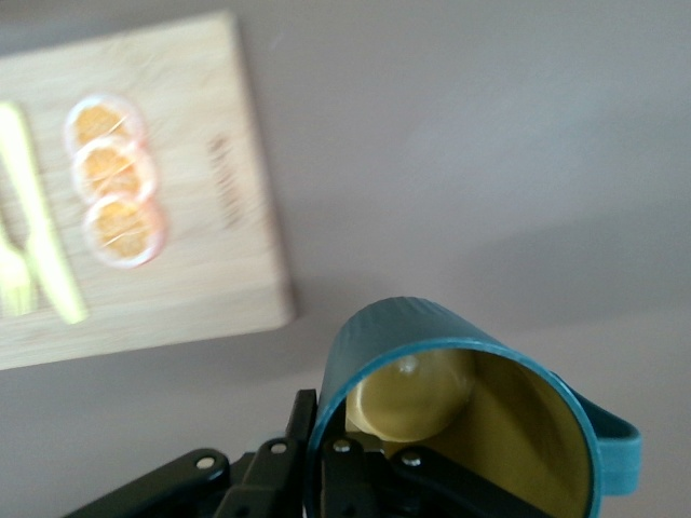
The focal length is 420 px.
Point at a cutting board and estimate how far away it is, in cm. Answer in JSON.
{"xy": [217, 281], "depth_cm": 33.3}
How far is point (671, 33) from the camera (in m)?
0.305
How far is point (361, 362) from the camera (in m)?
0.132
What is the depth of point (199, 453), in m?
0.110
